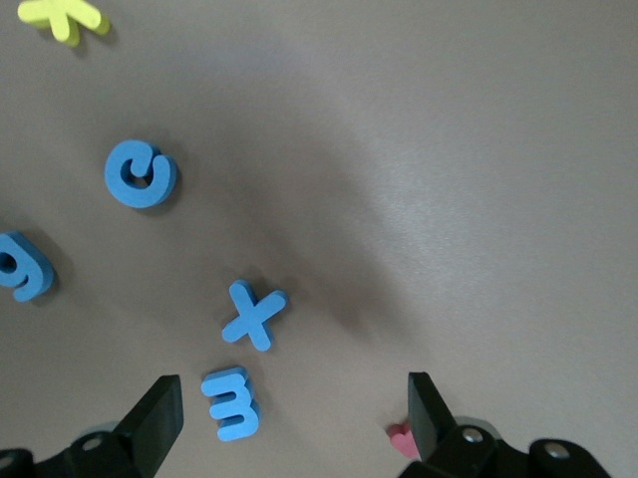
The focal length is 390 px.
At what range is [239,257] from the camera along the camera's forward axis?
19.4 centimetres

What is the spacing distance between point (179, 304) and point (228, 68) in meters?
0.119

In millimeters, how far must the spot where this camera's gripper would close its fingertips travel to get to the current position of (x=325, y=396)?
49

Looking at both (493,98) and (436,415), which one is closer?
(436,415)

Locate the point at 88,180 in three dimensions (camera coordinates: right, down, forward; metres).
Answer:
(-0.115, -0.030, 0.190)

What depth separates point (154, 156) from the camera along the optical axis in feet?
0.597

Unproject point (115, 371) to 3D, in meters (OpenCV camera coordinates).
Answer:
(-0.111, 0.071, 0.206)

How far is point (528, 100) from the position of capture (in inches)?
7.04

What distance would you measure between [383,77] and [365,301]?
0.356 feet

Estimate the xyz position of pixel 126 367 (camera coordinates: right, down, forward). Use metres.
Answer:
(-0.104, 0.068, 0.205)

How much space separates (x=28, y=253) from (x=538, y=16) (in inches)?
10.50

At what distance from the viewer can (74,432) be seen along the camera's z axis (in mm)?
212

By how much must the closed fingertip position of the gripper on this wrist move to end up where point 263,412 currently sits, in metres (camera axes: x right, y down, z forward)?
(-0.020, 0.033, 0.044)

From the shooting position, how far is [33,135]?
18.7cm

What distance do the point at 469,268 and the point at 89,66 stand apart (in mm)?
208

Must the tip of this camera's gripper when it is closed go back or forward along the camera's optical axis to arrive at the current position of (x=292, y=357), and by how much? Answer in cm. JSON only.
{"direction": "forward", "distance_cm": 3.8}

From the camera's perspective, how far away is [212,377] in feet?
0.649

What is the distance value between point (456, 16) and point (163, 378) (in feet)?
0.646

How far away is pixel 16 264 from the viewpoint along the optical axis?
198 mm

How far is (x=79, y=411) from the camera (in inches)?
8.26

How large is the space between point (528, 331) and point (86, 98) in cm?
24.8

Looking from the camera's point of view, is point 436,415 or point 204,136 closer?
point 436,415

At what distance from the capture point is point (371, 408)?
20.5cm

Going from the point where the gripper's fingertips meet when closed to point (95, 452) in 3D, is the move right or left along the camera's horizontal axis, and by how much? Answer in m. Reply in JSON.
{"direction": "left", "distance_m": 0.048}
